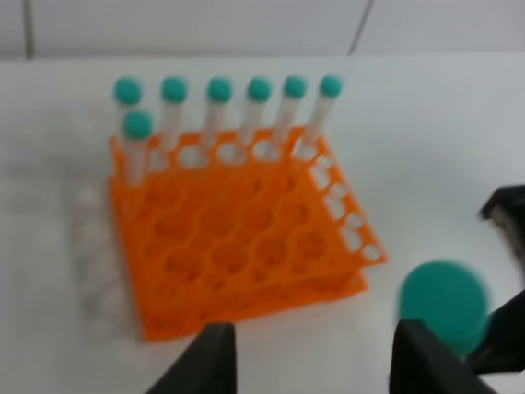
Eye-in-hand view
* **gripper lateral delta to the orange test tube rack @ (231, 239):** 5.6 cm left
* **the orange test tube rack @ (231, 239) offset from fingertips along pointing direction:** 29.6 cm
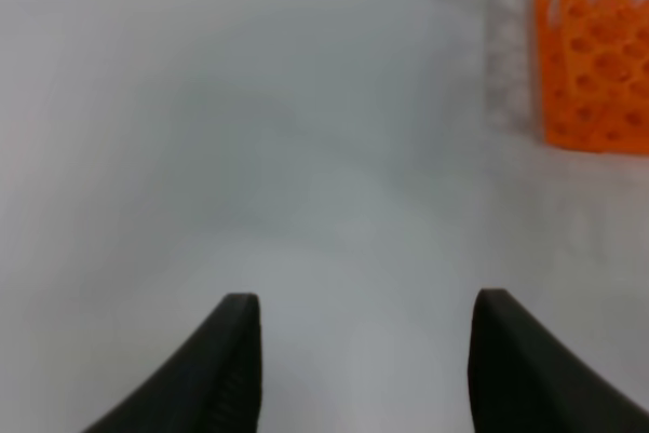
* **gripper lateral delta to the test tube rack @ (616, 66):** 17.4 cm right
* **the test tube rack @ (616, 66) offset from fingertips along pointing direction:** 33.1 cm
